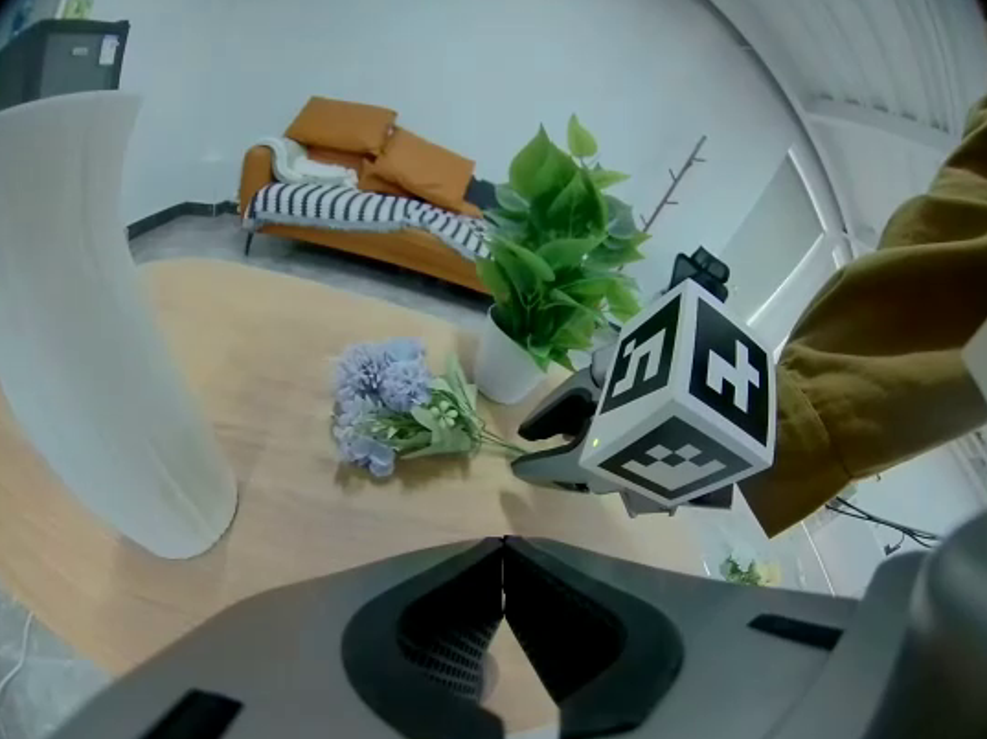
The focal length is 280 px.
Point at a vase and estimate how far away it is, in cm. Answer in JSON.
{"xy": [508, 374], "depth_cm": 33.1}
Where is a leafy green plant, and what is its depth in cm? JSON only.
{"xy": [548, 190], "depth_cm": 24.4}
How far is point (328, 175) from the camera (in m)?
1.06
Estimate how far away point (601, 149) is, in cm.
141.8
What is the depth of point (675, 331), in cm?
10.3
